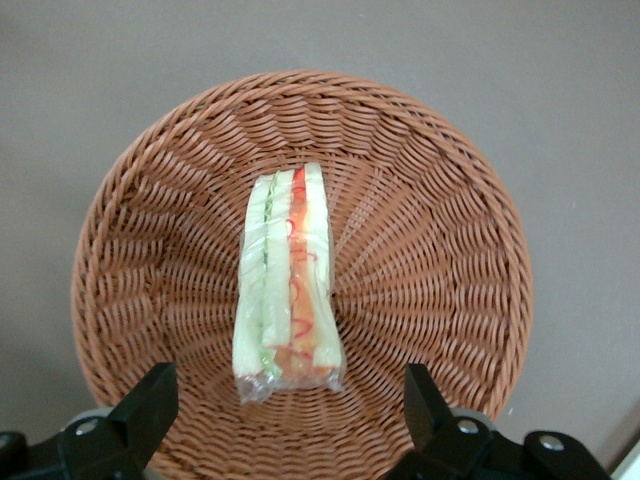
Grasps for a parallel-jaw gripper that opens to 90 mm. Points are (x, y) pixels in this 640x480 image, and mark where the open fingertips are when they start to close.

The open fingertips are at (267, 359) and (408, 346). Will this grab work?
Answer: No

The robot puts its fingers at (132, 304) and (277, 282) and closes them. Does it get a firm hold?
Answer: No

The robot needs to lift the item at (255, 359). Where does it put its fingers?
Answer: [[215, 343], [354, 294]]

